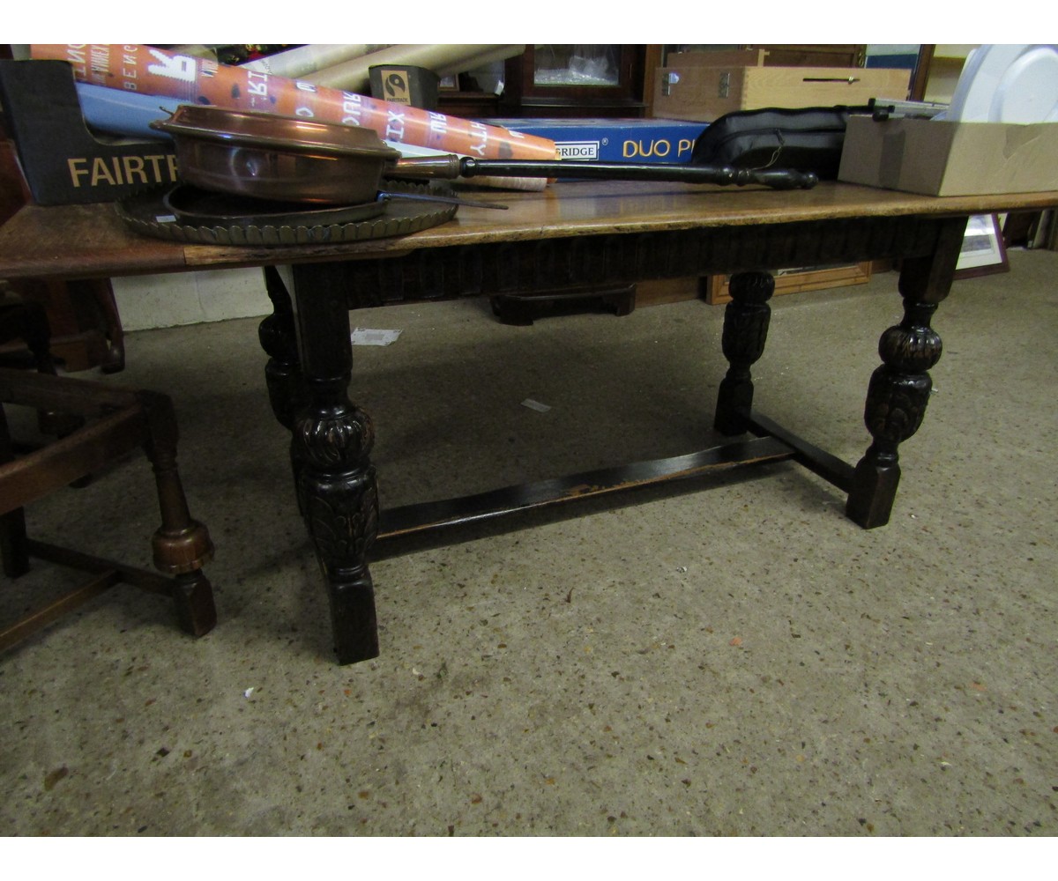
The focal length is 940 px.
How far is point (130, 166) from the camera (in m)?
1.61
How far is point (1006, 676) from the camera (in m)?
1.60
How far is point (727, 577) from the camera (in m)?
1.82
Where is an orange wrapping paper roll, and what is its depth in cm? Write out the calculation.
Position in the image: (287, 99)
Opposite edges: (33, 48), (555, 153)
Size in the image = √((555 − 33)² + (153 − 48)²) = 532 px
Physical size ≈ 90.5 cm
Distance = focal length × physical size / size in the image = 940 × 90.5 / 532 = 159.9 cm
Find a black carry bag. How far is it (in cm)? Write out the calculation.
Position in the image: (778, 138)
Opposite edges: (695, 145), (871, 111)
Size in the image = √((871 − 695)² + (145 − 111)²) = 179 px
Physical size ≈ 36.0 cm
Distance = focal length × physical size / size in the image = 940 × 36.0 / 179 = 189.1 cm
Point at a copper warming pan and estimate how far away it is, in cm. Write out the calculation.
Position in the image: (367, 158)
Opposite edges: (155, 126), (811, 184)
Size in the image = √((811 − 155)² + (184 − 126)²) = 659 px
Physical size ≈ 88.7 cm
Distance = focal length × physical size / size in the image = 940 × 88.7 / 659 = 126.5 cm
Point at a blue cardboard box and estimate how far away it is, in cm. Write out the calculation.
Position in the image: (614, 137)
Opposite edges: (481, 121), (693, 144)
Size in the image = √((693 − 481)² + (144 − 121)²) = 213 px
Physical size ≈ 42.6 cm
Distance = focal length × physical size / size in the image = 940 × 42.6 / 213 = 188.0 cm
